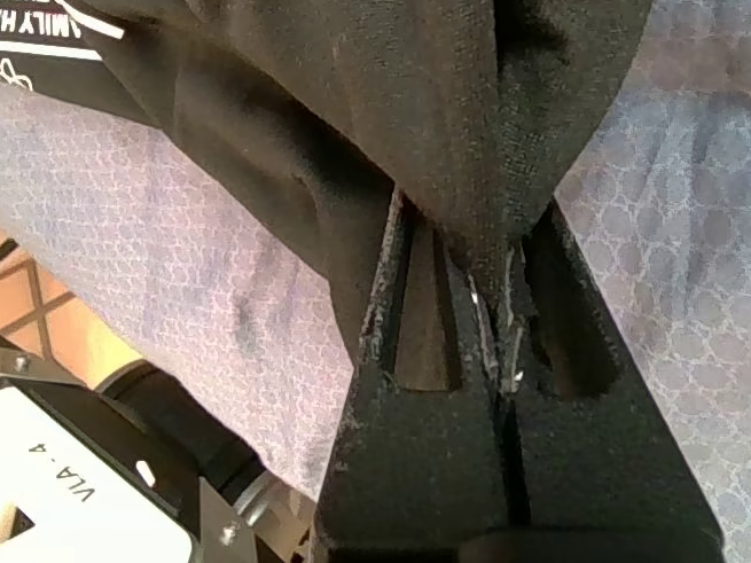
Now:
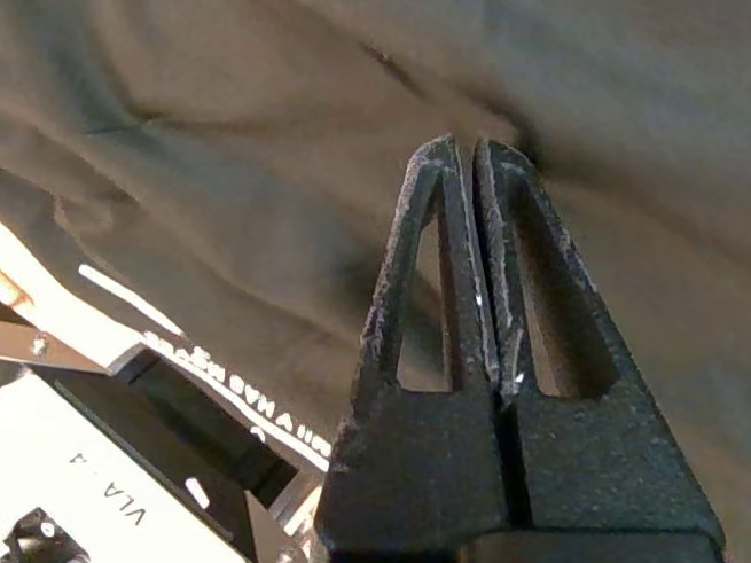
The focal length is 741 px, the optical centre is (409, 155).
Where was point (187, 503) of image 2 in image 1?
[136, 484]
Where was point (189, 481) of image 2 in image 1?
[139, 463]
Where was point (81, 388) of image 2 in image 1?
[44, 393]
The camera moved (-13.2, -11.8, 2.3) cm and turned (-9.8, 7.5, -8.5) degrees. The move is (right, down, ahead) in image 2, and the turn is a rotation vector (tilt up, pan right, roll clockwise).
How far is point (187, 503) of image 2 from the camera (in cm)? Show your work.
Match in image 1: (136, 484)
Lens distortion: small
Corrected for the turn = (136, 484) rotated by (9.8, -7.5, 8.5) degrees = (1, 307)
Shift in y = 307 - 503 = -196 px
Pixels from centre = 307 - 155 = 152 px
Depth = (focal length × move down - pixels from centre × move ahead) / shift = (741 × (-11.8) - 152 × 2.3) / (-196) = (-8743.8 - 349.6) / (-196) = -9093.4 / (-196) = 46.4 cm
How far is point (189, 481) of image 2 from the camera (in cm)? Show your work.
Match in image 1: (139, 463)
Lens distortion: small
Corrected for the turn = (139, 463) rotated by (9.8, -7.5, 8.5) degrees = (6, 287)
Shift in y = 287 - 481 = -194 px
Pixels from centre = 287 - 155 = 132 px
Depth = (focal length × move down - pixels from centre × move ahead) / shift = (741 × (-11.8) - 132 × 2.3) / (-194) = (-8743.8 - 303.6) / (-194) = -9047.4 / (-194) = 46.6 cm
